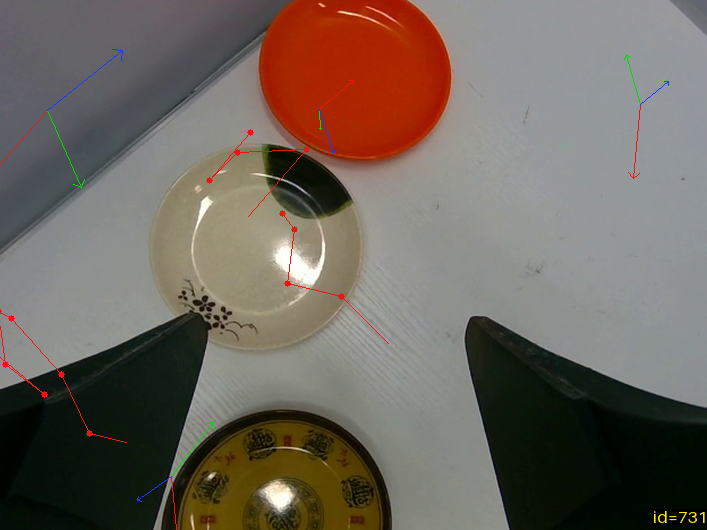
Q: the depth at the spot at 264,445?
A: Depth: 30.3 centimetres.
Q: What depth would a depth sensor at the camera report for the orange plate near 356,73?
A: 35.9 centimetres, roughly.
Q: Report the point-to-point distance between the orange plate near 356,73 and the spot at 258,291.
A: My estimate is 19.2 centimetres.
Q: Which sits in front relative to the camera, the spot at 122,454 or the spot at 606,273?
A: That would be the spot at 122,454.
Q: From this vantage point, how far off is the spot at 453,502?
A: Depth: 31.4 centimetres.
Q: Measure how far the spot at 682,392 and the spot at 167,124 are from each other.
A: It's about 45.7 centimetres.
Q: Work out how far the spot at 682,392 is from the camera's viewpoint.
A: Around 34.6 centimetres.
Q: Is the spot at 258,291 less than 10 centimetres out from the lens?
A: Nope.
